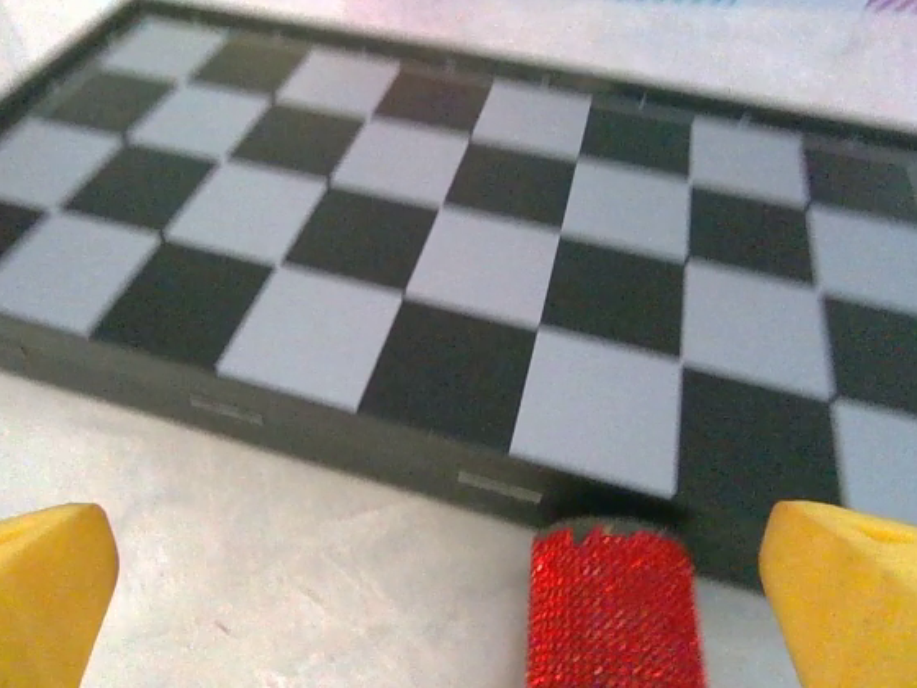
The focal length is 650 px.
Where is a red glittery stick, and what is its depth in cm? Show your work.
Pixel: (611, 606)
Edge pixels: (529, 602), (695, 602)
Size in the image = 695 - 529 = 166 px
True size ≈ 3.7 cm
Depth = focal length · true size / size in the image = 650 · 3.7 / 166 = 14.5 cm
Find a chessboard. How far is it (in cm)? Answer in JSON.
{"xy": [459, 246], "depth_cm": 20.2}
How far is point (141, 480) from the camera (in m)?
0.192
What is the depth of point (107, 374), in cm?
18.4
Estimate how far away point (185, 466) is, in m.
0.195
